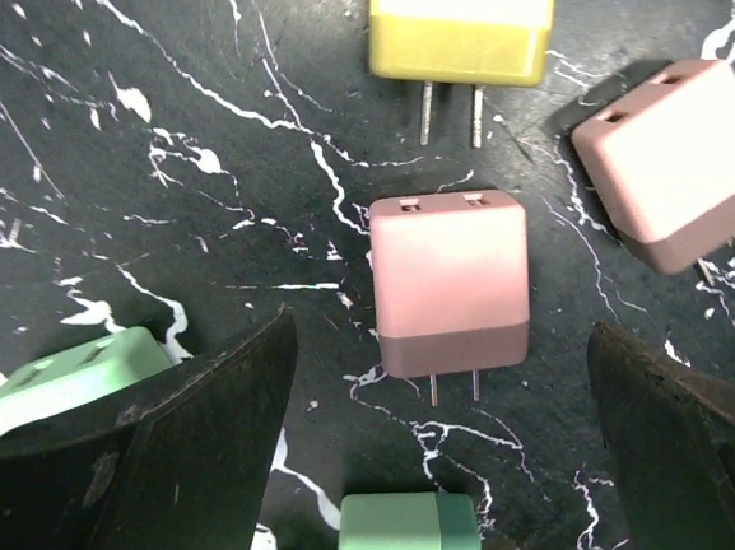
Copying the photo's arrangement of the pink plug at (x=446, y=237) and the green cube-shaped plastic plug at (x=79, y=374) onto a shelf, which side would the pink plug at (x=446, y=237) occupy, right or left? right
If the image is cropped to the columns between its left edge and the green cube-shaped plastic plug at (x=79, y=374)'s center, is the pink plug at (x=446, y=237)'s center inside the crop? no
